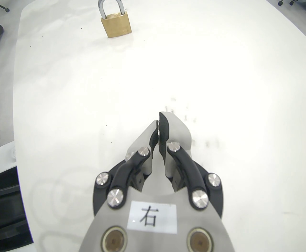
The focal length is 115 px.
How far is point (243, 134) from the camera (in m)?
0.14
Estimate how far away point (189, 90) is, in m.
0.16
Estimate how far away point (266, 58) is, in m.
0.18
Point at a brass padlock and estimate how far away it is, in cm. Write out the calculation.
Location: (116, 22)
Opposite edges: (100, 19), (127, 13)
Span in the image = √((127 - 100)² + (19 - 13)²) = 28 px
True span ≈ 4.5 cm
Depth = focal length · true span / span in the image = 115 · 4.5 / 28 = 18.5 cm
